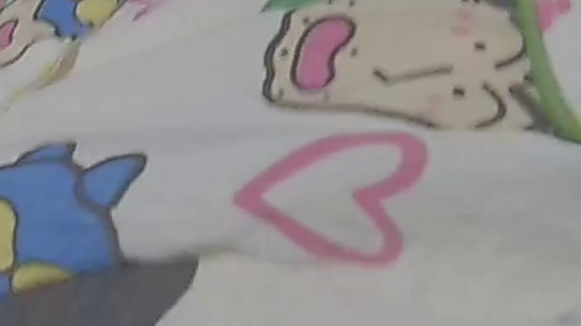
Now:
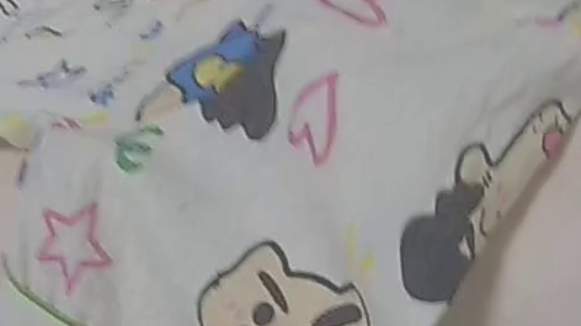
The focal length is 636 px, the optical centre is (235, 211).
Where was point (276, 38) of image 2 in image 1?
[147, 268]
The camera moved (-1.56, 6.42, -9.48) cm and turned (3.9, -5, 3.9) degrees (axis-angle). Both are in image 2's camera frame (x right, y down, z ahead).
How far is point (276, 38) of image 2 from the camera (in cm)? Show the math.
Same point in image 1: (147, 268)
Lens distortion: small
Without the rotation = (147, 268) rotated by (-3.9, 5, -3.9) degrees = (208, 315)
Parallax in y = 315 - 38 = 277 px
Pixels from centre = 315 - 211 = 104 px
Depth = (focal length * move down - pixels from centre * move ahead) / parallax = (636 * 6.42 - 104 * (-9.48)) / 277 = (4083.12 - (-985.92)) / 277 = 5069.04 / 277 = 18.3 cm
